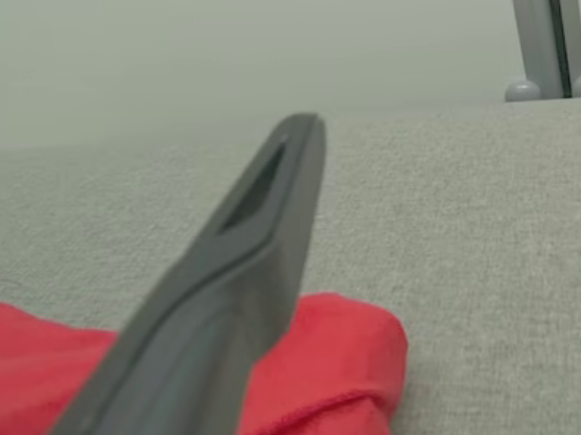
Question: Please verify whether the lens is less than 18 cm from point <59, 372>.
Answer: Nope.

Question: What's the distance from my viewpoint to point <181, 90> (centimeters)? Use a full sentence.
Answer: Point <181, 90> is at a depth of 91.0 cm.

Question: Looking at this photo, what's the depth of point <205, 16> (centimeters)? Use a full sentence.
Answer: The camera sees point <205, 16> at a depth of 83.3 cm.

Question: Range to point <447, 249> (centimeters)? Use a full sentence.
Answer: The estimated depth of point <447, 249> from the camera is 31.8 cm.

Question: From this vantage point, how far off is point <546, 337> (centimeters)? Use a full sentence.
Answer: Along the camera's viewing axis, point <546, 337> is 25.6 cm out.

